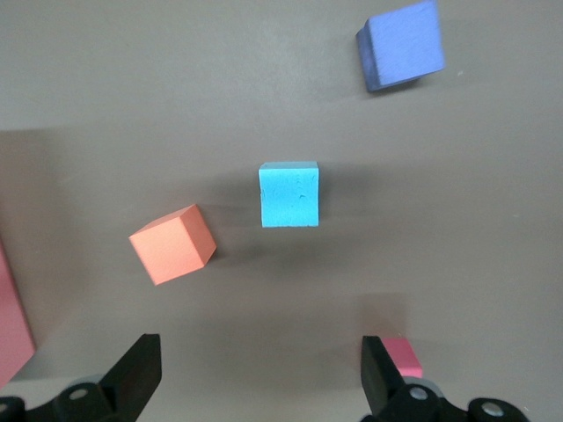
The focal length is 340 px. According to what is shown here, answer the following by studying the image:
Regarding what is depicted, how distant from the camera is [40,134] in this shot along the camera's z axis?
0.386m

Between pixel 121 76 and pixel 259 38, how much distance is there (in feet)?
0.507

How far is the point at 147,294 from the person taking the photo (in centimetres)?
43.8

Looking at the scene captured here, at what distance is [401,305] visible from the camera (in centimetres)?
43.4

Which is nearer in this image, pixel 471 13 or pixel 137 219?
pixel 471 13

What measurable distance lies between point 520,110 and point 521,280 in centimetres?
20.6

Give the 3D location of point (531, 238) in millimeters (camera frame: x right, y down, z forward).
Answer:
(298, 29, 407)

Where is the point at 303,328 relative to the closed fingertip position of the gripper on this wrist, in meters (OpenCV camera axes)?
(0.035, 0.086, 0.282)

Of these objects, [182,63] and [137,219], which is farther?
[137,219]

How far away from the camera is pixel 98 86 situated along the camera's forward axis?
37.1cm

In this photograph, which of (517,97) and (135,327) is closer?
(517,97)

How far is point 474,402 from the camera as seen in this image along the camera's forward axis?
10.0 cm

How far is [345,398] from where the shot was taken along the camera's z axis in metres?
0.474

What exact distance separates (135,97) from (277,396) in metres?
0.427

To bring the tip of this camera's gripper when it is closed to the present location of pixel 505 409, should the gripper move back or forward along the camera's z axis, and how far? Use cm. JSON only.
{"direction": "back", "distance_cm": 7.1}

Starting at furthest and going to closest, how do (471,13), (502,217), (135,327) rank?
(135,327)
(502,217)
(471,13)

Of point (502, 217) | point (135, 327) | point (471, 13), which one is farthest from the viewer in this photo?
point (135, 327)

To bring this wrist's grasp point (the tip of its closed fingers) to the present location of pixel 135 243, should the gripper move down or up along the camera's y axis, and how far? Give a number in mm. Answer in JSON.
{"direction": "up", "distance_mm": 32}

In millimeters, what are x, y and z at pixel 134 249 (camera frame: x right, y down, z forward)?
(-186, 43, 422)

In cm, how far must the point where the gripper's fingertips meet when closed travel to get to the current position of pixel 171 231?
21.8

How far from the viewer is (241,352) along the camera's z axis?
45.8 centimetres

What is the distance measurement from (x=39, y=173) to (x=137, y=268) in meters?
0.159

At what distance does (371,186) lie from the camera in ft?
1.294

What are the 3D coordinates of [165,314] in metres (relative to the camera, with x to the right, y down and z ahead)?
(-0.155, 0.130, 0.445)

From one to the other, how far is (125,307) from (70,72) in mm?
287

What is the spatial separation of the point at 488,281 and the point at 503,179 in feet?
0.422

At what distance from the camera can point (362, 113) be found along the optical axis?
1.224ft
